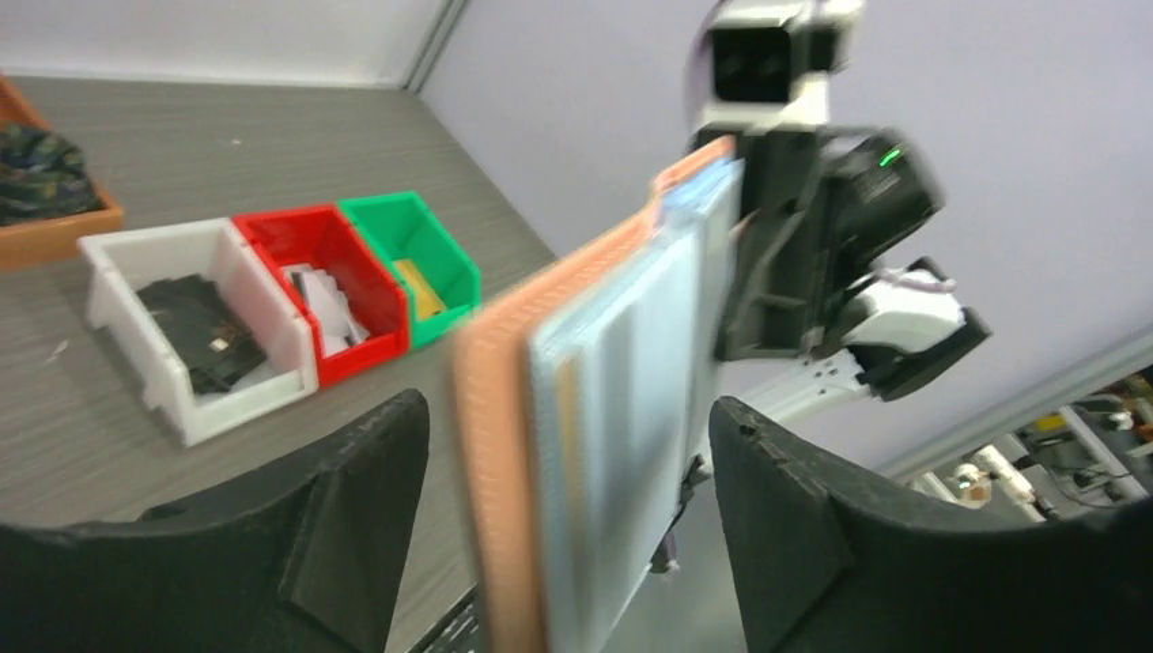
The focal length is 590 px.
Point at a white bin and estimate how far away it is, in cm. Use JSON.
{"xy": [138, 257], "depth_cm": 50.5}
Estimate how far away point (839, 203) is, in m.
0.259
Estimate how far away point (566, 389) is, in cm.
9.1
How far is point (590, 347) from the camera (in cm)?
9.6
